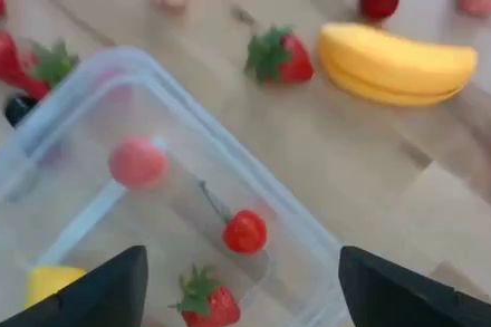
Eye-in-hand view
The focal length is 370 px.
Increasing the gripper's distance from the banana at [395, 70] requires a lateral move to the left.
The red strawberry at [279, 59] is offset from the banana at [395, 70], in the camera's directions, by 2.5 in left, 0.3 in up and 0.2 in forward.
